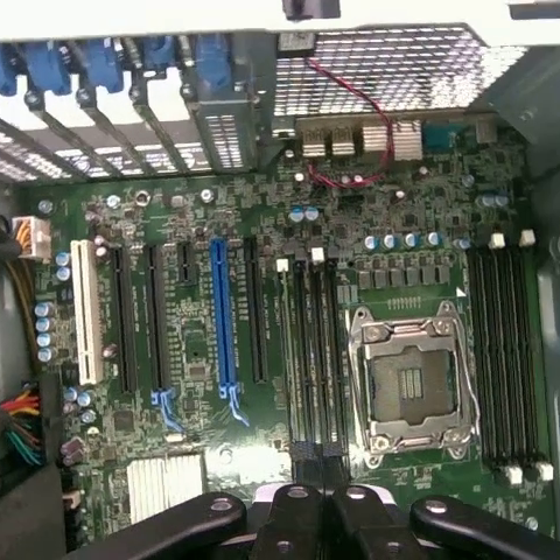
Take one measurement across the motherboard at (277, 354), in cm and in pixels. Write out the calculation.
Actual size ≈ 31.0 cm
Edge pixels: (58, 375), (539, 330)
Size in pixels = √((539 - 58)² + (375 - 330)²) = 483 px
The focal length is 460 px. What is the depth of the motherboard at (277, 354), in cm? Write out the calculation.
Distance = focal length · actual size / size in pixels = 460 · 31.0 / 483 = 29.5 cm
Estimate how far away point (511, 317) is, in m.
0.299
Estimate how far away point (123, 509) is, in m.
0.285
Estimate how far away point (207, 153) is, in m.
0.252
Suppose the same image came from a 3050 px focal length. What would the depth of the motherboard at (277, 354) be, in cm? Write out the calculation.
Distance = focal length · actual size / size in pixels = 3050 · 31.0 / 483 = 195.8 cm
